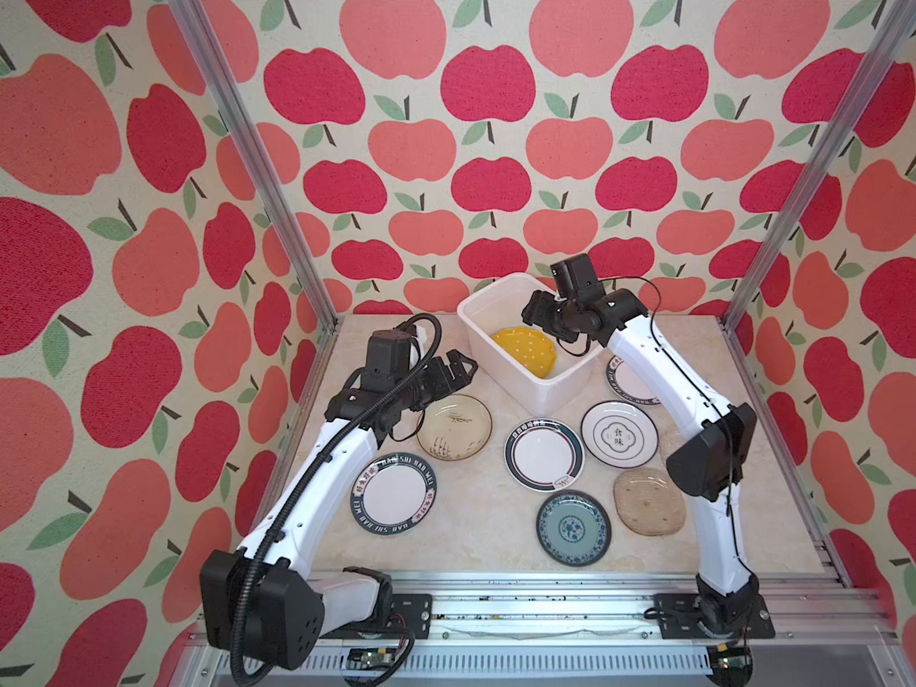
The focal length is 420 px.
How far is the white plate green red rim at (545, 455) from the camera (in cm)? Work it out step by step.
Actual span ≈ 17.7 cm
Opposite edges: (545, 418), (545, 492)
Span in pixels = 492 - 418 = 74 px
Distance from the camera = focal length × actual span / span in pixels = 420 × 17.7 / 74 = 100.5 cm
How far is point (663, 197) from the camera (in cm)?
99.7
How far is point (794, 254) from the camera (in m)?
1.000
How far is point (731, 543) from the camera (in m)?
0.614
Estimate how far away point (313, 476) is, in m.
0.473
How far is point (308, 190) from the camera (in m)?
0.969
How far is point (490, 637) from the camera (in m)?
0.737
